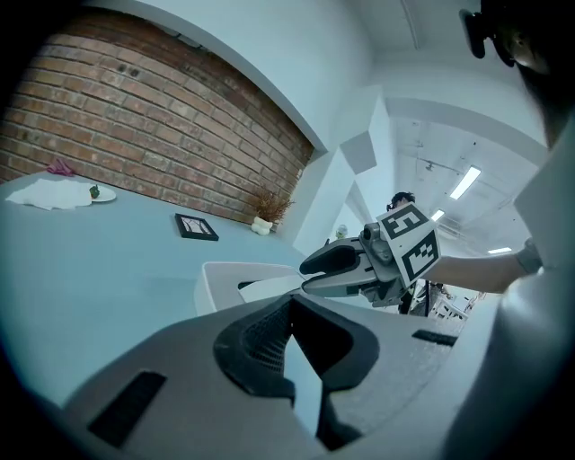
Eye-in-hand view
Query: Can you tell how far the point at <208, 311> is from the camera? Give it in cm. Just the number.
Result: 13.6
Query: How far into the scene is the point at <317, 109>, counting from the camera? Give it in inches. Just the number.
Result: 25.0
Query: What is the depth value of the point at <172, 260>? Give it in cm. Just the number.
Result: 21.8
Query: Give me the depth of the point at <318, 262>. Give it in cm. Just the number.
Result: 22.1
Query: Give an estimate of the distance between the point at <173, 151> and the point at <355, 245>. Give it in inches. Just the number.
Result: 27.8
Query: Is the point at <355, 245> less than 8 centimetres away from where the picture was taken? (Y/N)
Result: N
